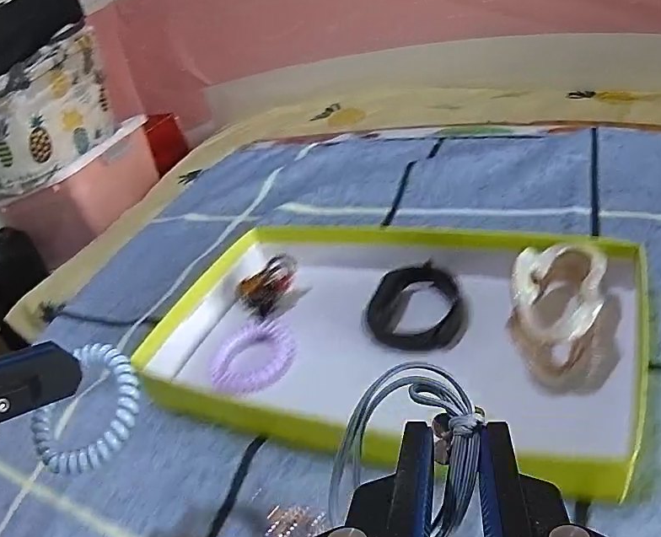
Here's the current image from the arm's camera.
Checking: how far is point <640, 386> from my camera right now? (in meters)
0.187 meters

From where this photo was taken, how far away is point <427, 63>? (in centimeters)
137.9 centimeters

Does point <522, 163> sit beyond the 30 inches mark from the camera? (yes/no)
no

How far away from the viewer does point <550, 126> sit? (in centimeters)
50.1 centimeters

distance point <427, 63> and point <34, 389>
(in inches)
55.5 inches

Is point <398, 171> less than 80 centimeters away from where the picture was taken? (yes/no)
yes

